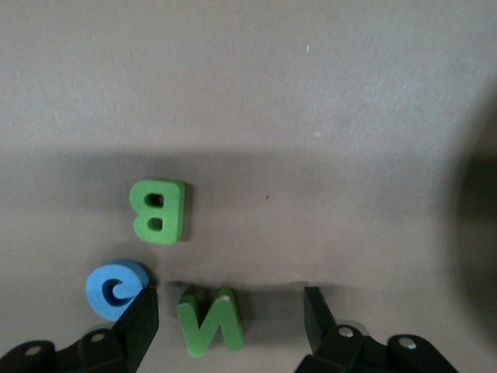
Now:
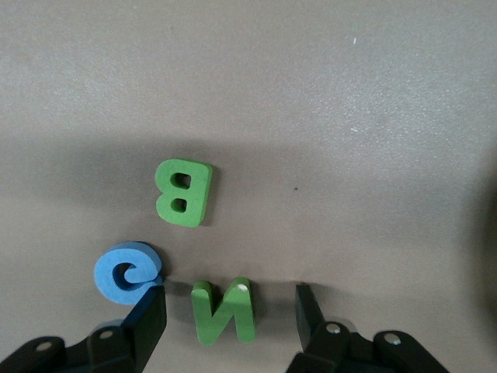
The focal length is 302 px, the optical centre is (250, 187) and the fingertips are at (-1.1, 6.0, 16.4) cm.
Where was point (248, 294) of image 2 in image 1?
[231, 304]
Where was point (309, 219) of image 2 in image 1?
[284, 225]
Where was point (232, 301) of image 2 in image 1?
[217, 312]
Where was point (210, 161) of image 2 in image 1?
[182, 178]
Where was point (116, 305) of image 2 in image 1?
[108, 320]
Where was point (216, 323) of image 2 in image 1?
[203, 335]
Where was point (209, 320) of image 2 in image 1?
[196, 332]
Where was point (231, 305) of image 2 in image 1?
[217, 316]
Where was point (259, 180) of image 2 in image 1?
[231, 192]
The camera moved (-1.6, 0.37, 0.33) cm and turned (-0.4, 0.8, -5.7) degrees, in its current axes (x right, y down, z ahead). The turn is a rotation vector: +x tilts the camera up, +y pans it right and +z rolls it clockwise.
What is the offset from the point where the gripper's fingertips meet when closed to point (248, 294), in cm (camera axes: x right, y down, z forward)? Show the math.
Same point in image 1: (231, 304)
Lens distortion: small
Corrected for the turn = (231, 304) rotated by (0.4, -0.8, 5.7) degrees = (215, 299)
Disparity in x = 215 − 248 = -33 px
Pixels from centre = 215 − 250 = -35 px
Depth = (focal length × move right − pixels from centre × move ahead) / disparity = (302 × (-1.6) − (-35) × 0.33) / (-33) = (-483.2 − (-11.55)) / (-33) = -471.65 / (-33) = 14.3 cm
Right of the camera = (x − centre x) × depth / focal length = (248 − 250) × 14.3 / 302 = -0.1 cm
Down from the camera = (y − centre y) × depth / focal length = (294 − 187) × 14.3 / 302 = 5.1 cm
Offset = (right, down, depth) − fingertips = (-0.1, 5.1, 14.3) − (-1.1, 6.0, 16.4) = (1.0, -0.9, -2.1) cm
Between the fingers? maybe
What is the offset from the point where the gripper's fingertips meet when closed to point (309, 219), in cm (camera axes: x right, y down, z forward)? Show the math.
Same point in image 1: (284, 225)
Lens distortion: small
Corrected for the turn = (284, 225) rotated by (0.4, -0.8, 5.7) degrees = (276, 226)
Disparity in x = 276 − 309 = -33 px
Pixels from centre = 276 − 250 = 26 px
Depth = (focal length × move right − pixels from centre × move ahead) / disparity = (302 × (-1.6) − 26 × 0.33) / (-33) = (-483.2 − 8.58) / (-33) = -491.78 / (-33) = 14.9 cm
Right of the camera = (x − centre x) × depth / focal length = (309 − 250) × 14.9 / 302 = 2.9 cm
Down from the camera = (y − centre y) × depth / focal length = (219 − 187) × 14.9 / 302 = 1.6 cm
Offset = (right, down, depth) − fingertips = (2.9, 1.6, 14.9) − (-1.1, 6.0, 16.4) = (4.0, -4.4, -1.5) cm
Between the fingers? no
